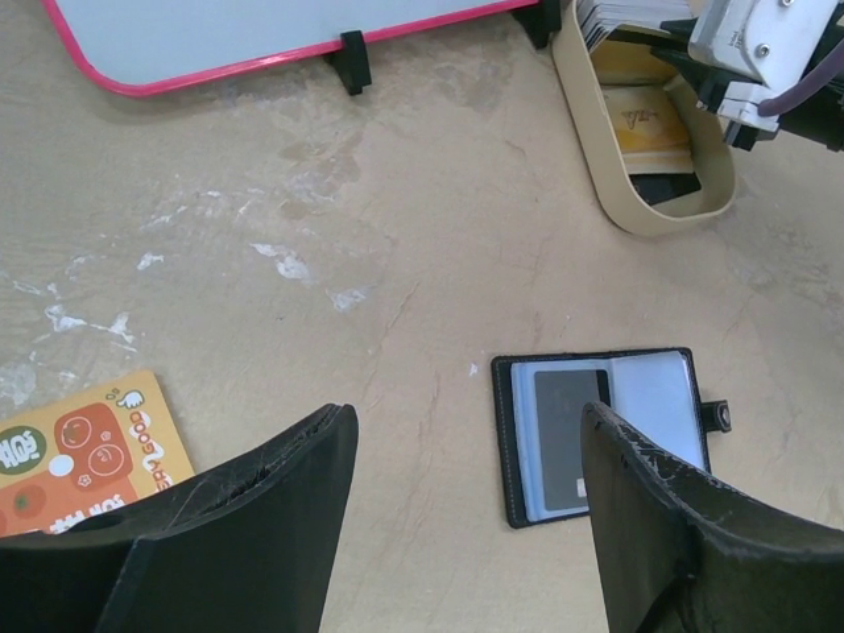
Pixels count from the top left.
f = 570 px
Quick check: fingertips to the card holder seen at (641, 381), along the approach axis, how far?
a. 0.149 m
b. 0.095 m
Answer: a
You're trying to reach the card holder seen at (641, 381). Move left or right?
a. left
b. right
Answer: b
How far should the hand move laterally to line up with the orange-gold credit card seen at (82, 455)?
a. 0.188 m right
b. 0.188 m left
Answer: b
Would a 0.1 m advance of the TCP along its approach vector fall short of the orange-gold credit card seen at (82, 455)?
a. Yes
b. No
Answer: b
